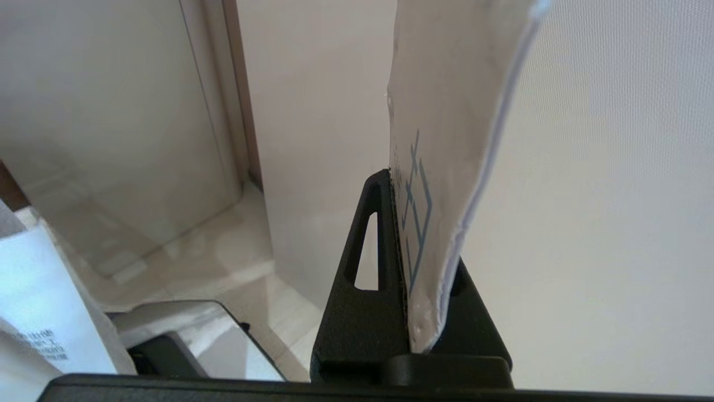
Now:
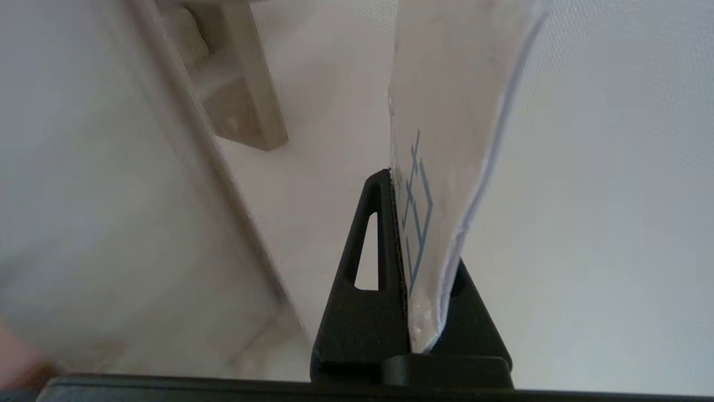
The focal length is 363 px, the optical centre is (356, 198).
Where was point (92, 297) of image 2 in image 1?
[46, 94]
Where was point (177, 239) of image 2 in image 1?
[146, 68]
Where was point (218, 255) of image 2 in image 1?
[185, 107]
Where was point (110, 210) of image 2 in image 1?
out of view
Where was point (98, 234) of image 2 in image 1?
[62, 22]
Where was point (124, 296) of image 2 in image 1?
[80, 107]
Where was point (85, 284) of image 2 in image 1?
[40, 75]
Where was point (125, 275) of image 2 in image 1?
[85, 84]
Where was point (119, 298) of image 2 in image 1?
[75, 109]
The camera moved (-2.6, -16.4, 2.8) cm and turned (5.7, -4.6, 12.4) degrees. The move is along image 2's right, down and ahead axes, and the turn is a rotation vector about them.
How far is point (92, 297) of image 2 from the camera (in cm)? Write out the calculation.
Same point in image 1: (46, 94)
Lens distortion: small
Corrected for the turn = (46, 94) rotated by (-5.7, 4.6, -12.4) degrees = (87, 197)
Disparity in y = 197 - 297 = -100 px
Pixels from centre = 197 - 198 = -1 px
Depth = (focal length × move down - pixels from centre × move ahead) / disparity = (363 × (-16.4) - (-1) × 2.8) / (-100) = (-5953.2 - (-2.8)) / (-100) = -5950.4 / (-100) = 59.5 cm
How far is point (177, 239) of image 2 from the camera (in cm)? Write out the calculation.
Same point in image 1: (146, 68)
Lens distortion: small
Corrected for the turn = (146, 68) rotated by (-5.7, 4.6, -12.4) degrees = (170, 153)
Disparity in y = 153 - 239 = -86 px
Pixels from centre = 153 - 198 = -45 px
Depth = (focal length × move down - pixels from centre × move ahead) / disparity = (363 × (-16.4) - (-45) × 2.8) / (-86) = (-5953.2 - (-126)) / (-86) = -5827.2 / (-86) = 67.8 cm
